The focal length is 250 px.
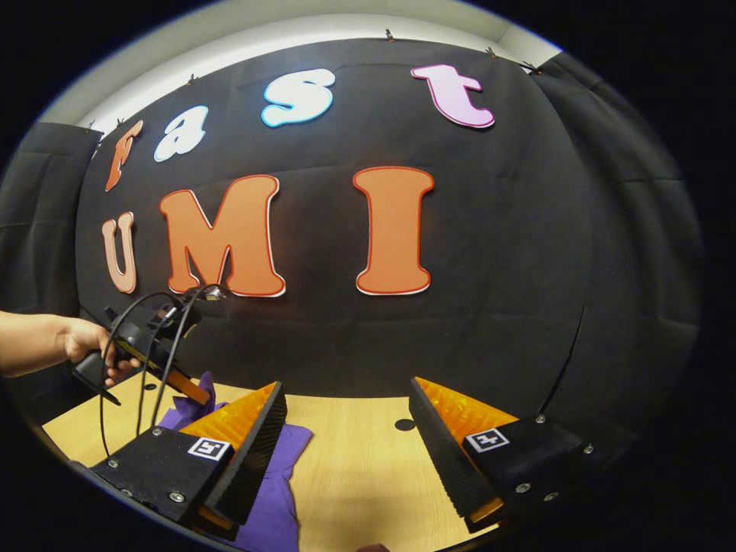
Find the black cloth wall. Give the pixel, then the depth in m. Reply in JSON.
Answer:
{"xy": [520, 252], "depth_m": 0.510}

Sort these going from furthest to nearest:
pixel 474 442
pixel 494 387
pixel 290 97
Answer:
pixel 494 387
pixel 290 97
pixel 474 442

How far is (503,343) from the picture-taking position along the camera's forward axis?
22.73 inches

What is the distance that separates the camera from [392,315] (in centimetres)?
54.9

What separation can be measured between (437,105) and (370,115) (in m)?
0.16

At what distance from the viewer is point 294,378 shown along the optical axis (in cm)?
61.9

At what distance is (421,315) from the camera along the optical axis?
551mm

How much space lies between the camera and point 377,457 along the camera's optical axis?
0.40m

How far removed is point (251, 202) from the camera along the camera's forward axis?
0.46 meters

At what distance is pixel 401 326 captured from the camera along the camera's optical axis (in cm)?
55.9

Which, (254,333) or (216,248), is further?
(254,333)

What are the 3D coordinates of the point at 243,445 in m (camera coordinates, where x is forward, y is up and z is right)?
(0.067, -0.078, -0.047)

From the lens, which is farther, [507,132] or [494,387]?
[494,387]

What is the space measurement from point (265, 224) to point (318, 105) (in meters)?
0.34

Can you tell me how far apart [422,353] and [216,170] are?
72.5 centimetres

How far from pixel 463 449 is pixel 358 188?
0.48 meters

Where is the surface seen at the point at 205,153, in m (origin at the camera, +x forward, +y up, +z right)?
(0.448, 0.360, -0.395)

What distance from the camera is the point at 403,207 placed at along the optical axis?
1.557 ft
